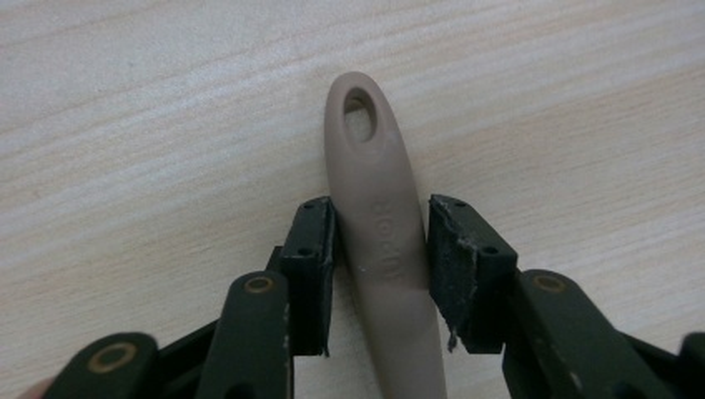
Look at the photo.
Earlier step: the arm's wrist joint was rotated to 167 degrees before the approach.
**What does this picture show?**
A black two-jawed gripper is positioned around a beige handle with a hole near its end, over a light wood-grain surface.

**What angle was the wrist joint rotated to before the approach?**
167 degrees

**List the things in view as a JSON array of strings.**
["beige handle with a hole near its end", "black gripper jaws", "light wood-grain surface"]

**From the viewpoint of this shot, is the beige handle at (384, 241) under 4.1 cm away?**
No

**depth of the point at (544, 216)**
About 12.4 cm

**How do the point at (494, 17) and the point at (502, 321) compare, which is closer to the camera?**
The point at (502, 321)

